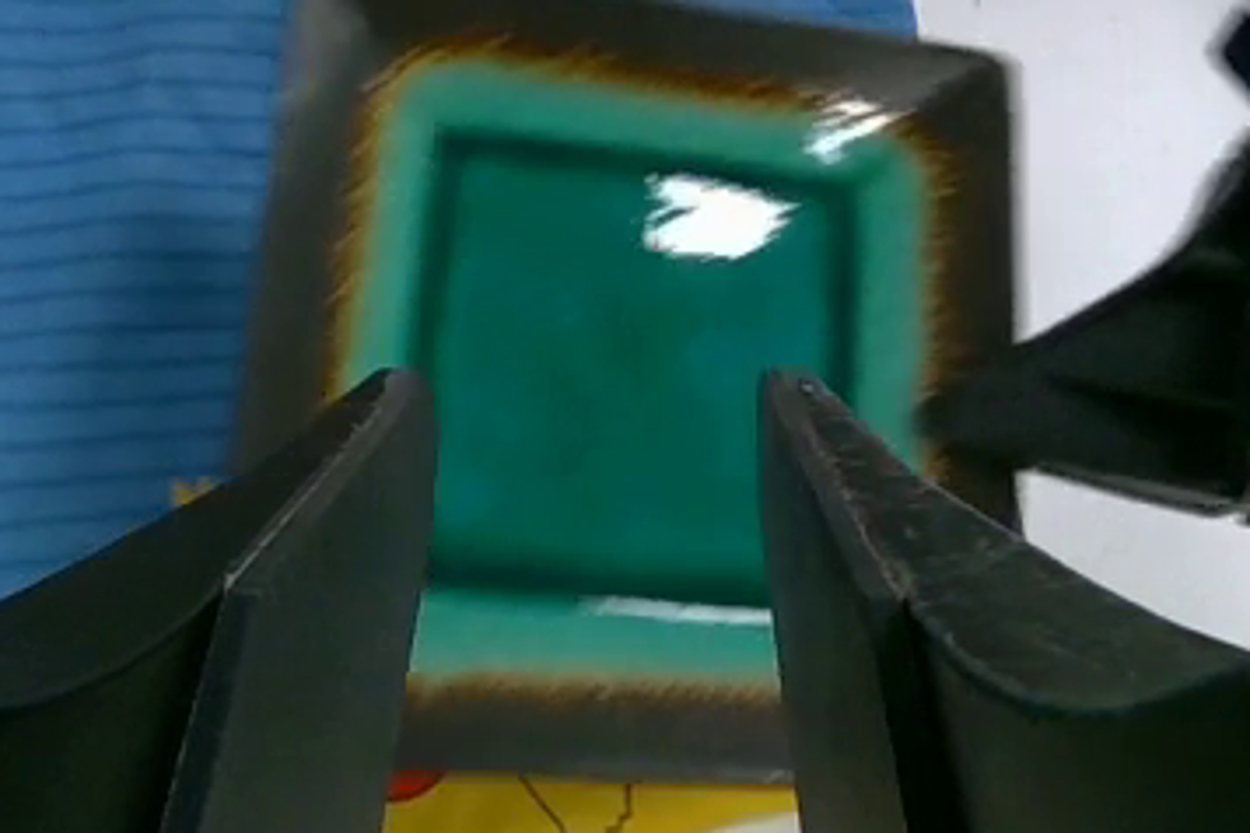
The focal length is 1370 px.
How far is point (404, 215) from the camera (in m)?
0.353
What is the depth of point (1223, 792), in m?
0.040
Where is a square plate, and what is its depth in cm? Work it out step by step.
Position in the image: (596, 208)
Edge pixels: (571, 772), (672, 5)
Size in pixels = √((672 − 571)² + (772 − 5)²) = 774 px
Actual size ≈ 20.2 cm
Depth = focal length × actual size / size in pixels = 1370 × 20.2 / 774 = 35.8 cm
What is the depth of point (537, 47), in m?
0.369
